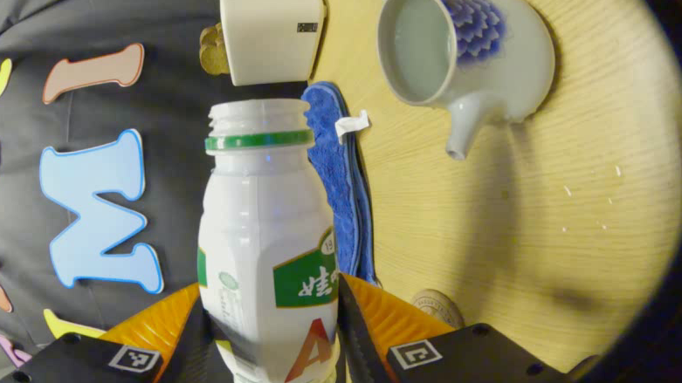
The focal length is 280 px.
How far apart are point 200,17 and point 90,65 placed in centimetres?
32.5

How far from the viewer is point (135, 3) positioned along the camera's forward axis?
422mm

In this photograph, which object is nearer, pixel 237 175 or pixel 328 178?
pixel 237 175

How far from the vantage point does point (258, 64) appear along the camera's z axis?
0.44m

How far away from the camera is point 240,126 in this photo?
0.08m

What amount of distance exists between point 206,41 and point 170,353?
0.54 meters

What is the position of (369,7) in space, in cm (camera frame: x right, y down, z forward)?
(5.0, -24.0, 26.3)

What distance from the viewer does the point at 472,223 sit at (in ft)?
0.68

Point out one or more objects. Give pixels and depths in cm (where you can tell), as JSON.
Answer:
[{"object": "white teapot", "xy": [488, 69], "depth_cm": 9.9}, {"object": "white water bottle", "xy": [265, 226]}, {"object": "round coaster", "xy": [437, 304], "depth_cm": 24.7}]

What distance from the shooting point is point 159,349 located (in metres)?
0.07

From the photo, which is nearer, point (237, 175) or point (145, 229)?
point (237, 175)

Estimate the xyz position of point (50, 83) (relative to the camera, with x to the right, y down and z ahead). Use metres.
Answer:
(-0.729, -0.302, 0.363)

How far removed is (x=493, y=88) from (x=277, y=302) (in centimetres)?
13.6

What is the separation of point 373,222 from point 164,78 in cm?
54.1

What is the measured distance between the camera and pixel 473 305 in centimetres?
20.4

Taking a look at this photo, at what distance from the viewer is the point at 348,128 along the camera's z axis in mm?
354

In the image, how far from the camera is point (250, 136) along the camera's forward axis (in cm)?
8.2

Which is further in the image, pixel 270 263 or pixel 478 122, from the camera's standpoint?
pixel 478 122
